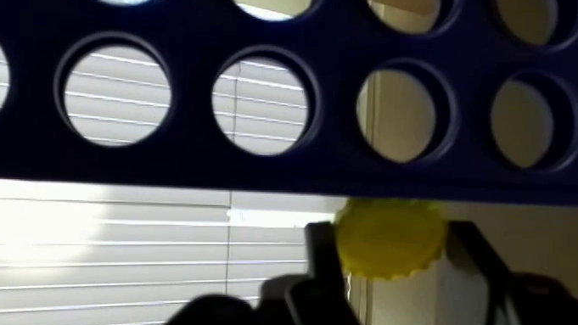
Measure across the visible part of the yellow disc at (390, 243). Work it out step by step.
Physical span ≈ 2.2 cm
Endpoints: (390, 198), (390, 280)
Span in pixels = 280 - 198 = 82 px
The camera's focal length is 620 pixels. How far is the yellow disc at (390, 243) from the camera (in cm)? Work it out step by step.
Distance from the camera = focal length · physical span / span in pixels = 620 · 2.2 / 82 = 16.6 cm
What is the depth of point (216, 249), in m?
0.695
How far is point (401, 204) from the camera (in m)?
0.163
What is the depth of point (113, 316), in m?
0.634
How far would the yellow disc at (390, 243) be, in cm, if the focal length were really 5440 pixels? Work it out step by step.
Distance from the camera = focal length · physical span / span in pixels = 5440 · 2.2 / 82 = 146.0 cm
